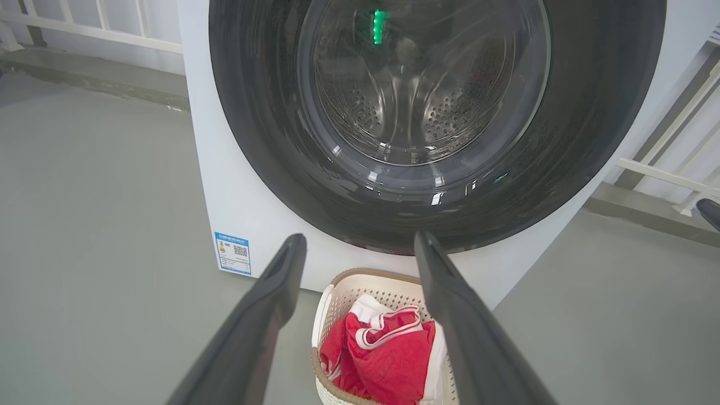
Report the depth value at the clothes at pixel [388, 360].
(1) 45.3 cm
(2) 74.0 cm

(1) 45.3 cm

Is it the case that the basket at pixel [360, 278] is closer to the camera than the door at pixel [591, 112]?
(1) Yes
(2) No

(2) No

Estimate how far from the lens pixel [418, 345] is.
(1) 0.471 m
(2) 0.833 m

(1) 0.471 m

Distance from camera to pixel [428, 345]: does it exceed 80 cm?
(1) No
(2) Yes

(1) No

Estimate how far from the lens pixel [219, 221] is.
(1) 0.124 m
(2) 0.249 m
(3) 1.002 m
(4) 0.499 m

(4) 0.499 m

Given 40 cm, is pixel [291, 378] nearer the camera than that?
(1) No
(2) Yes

(1) No

